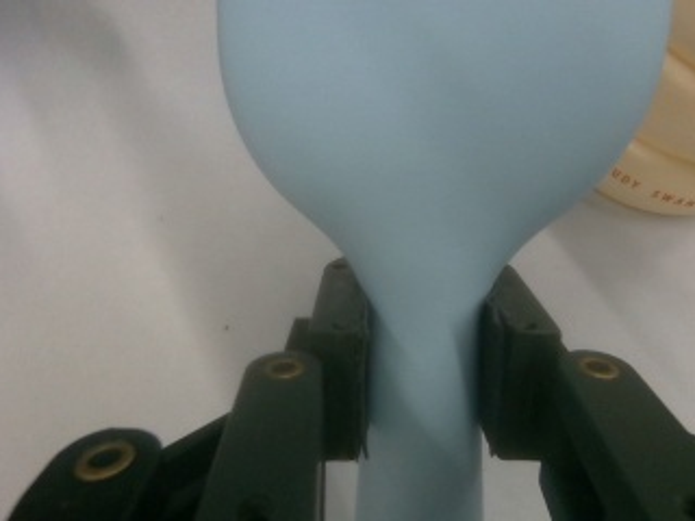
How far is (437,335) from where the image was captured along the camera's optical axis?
3.01 inches

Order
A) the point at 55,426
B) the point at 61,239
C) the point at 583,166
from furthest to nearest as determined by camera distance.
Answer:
the point at 61,239 → the point at 55,426 → the point at 583,166

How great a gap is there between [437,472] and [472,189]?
49 millimetres

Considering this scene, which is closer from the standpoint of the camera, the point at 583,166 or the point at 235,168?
the point at 583,166

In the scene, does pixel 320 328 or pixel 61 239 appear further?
pixel 61 239

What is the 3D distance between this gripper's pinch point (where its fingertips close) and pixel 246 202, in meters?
0.099

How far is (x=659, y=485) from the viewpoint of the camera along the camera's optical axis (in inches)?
1.81

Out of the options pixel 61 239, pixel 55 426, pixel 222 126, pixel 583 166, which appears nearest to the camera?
pixel 583 166

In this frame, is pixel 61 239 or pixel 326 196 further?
pixel 61 239

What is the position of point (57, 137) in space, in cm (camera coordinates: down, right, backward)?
(-5.0, -11.7, -19.7)

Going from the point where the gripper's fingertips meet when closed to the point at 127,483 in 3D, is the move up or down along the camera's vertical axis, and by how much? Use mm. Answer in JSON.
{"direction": "down", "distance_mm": 18}

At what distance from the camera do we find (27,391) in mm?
155

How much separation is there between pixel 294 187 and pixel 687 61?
140 millimetres

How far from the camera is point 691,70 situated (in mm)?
139

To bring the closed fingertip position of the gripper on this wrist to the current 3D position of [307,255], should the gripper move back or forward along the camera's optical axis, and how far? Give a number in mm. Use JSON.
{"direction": "forward", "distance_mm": 69}

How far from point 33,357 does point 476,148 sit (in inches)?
6.42

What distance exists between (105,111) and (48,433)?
128 millimetres

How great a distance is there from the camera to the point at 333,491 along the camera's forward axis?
0.138 meters

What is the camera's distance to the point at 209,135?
0.202 m

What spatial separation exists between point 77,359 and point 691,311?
22.6cm

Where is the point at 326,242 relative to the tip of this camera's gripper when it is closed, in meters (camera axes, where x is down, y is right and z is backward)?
(-0.014, -0.023, -0.072)

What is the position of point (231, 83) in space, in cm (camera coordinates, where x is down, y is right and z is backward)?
(-2.4, -1.6, -6.5)

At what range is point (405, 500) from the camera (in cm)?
7.9

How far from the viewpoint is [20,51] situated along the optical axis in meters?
0.214

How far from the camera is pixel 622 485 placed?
4.7 centimetres

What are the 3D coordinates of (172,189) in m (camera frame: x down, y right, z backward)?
(-0.028, -0.069, -0.190)

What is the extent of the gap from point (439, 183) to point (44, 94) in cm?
21.0
